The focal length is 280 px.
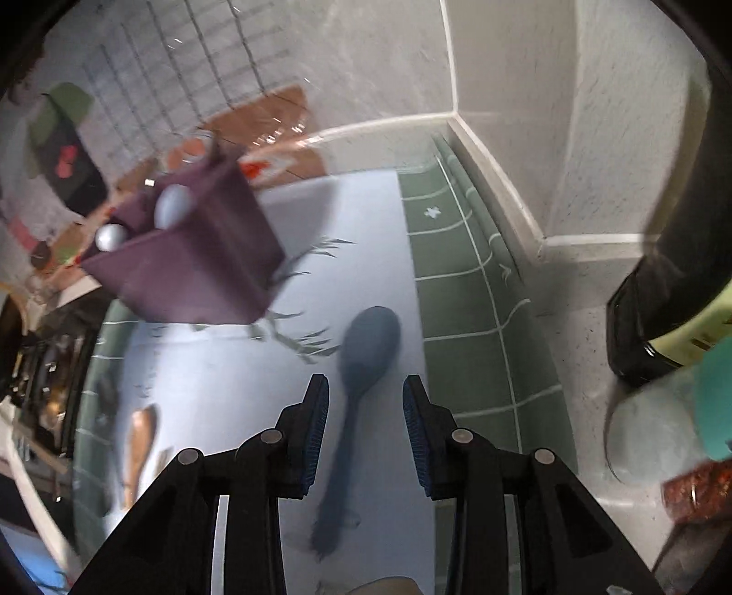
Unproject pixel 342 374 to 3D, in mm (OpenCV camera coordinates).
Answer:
(-13, 39, 168)

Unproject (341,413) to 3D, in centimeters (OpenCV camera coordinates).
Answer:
(-1.4, 5.9, 15.6)

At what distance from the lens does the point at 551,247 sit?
0.404 feet

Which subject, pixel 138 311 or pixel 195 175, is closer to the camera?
pixel 195 175

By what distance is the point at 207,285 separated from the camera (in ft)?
0.536

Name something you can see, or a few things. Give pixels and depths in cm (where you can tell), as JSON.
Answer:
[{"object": "purple box", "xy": [192, 270], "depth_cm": 15.0}, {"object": "blue spoon", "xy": [361, 361], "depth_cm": 17.0}, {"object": "wooden spoon", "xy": [137, 439]}, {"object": "green tiled mat", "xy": [462, 320], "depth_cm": 16.9}, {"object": "dark sauce bottle", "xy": [672, 274]}]

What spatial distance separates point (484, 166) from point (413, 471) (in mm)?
204

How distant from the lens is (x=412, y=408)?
99mm

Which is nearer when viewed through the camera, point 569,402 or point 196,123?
point 569,402

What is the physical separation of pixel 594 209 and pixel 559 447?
121 mm

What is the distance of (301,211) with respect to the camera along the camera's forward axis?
265mm

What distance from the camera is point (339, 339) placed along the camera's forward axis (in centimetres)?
18.2

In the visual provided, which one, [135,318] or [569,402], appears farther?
[135,318]

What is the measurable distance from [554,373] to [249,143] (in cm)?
34.0

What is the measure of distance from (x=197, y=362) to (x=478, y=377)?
0.205 metres

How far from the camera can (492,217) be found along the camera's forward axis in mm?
164

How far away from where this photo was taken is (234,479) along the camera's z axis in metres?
0.057

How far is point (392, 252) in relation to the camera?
21.3 centimetres
